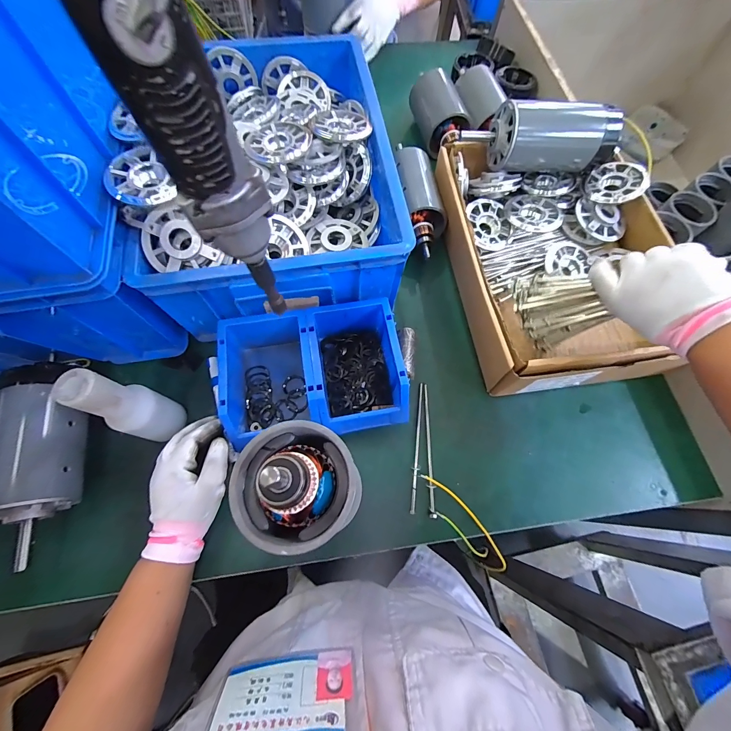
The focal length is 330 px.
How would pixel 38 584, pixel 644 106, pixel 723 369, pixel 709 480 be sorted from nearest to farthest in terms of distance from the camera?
pixel 723 369
pixel 38 584
pixel 709 480
pixel 644 106

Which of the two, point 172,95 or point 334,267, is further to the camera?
point 334,267

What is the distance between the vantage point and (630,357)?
362 millimetres

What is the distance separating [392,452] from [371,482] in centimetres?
4.4

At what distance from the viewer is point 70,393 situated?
0.943ft

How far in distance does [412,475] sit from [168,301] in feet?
1.154

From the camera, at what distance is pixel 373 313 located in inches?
16.90

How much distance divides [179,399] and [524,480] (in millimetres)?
460

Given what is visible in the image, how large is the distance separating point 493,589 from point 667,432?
0.714 meters

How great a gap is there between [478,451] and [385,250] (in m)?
0.275

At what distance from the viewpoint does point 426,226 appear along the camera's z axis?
1.576ft

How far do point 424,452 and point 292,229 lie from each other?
0.318m

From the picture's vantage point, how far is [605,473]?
16.41 inches

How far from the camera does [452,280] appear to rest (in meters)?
0.515

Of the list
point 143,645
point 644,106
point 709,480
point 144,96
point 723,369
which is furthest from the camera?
point 644,106

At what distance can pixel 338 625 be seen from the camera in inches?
11.70

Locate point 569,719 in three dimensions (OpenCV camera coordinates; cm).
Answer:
(13.2, 22.9, 21.2)

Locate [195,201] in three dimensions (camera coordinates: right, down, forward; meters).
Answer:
(-0.084, -0.081, 0.162)

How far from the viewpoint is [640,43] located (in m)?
0.800

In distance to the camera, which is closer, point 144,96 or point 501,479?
point 144,96

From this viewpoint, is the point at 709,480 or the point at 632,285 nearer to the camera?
the point at 632,285

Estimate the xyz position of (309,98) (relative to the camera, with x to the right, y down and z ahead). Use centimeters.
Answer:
(-8.5, -41.0, 50.1)

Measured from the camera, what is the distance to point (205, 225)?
0.172 metres
